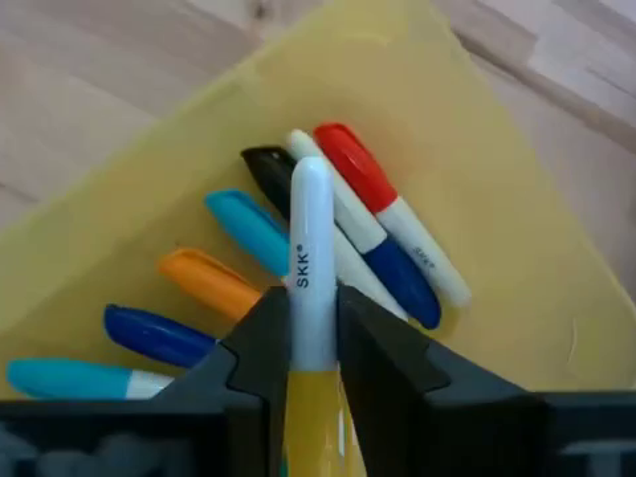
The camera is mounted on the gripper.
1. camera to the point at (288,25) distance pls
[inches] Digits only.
6.5
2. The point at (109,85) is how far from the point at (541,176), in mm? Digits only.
179
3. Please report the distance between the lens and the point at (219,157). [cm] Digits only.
16.0
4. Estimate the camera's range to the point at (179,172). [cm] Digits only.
15.6
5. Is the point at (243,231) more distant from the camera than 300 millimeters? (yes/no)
No
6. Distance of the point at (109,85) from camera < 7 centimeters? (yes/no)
No
